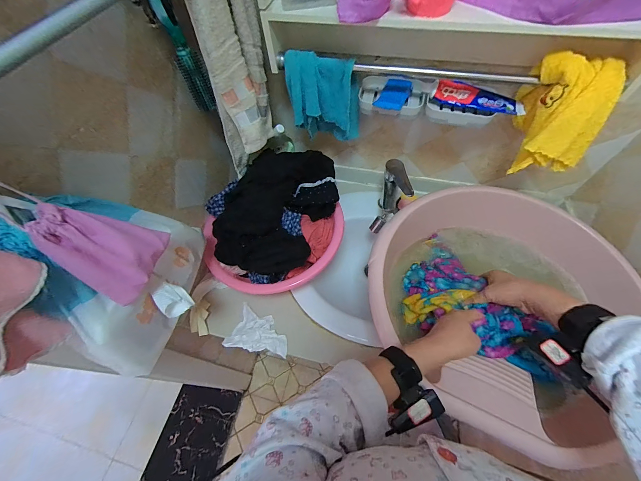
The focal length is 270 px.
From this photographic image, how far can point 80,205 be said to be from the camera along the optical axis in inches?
12.66

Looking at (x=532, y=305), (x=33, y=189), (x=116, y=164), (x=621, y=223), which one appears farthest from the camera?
(x=621, y=223)

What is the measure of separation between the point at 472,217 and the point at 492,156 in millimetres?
196

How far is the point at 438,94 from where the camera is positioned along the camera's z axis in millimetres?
526

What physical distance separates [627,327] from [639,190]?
0.424 meters

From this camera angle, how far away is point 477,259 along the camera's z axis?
0.608 metres

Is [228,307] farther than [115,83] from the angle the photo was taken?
Yes

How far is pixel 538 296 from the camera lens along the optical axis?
39.0 cm

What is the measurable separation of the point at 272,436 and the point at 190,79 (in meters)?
0.562

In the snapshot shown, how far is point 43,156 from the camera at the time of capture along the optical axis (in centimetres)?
35.6

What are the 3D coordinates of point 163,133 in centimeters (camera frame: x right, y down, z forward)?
(-30.1, -20.4, 52.4)

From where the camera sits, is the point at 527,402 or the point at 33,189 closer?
the point at 33,189

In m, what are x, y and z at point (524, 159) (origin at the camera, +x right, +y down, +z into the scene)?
(0.387, -0.154, 0.518)

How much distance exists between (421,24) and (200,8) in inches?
12.74

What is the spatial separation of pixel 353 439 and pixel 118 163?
518 millimetres

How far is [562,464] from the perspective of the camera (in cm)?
35.4

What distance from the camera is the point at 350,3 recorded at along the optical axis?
391mm

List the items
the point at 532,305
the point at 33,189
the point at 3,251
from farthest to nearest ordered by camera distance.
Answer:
1. the point at 532,305
2. the point at 33,189
3. the point at 3,251

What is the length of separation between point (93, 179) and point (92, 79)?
139mm

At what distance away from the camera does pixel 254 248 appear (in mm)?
584

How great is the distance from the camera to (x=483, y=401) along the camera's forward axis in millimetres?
411

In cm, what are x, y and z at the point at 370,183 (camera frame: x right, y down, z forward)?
(15.9, -18.1, 86.3)

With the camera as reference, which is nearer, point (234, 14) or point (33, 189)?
point (33, 189)
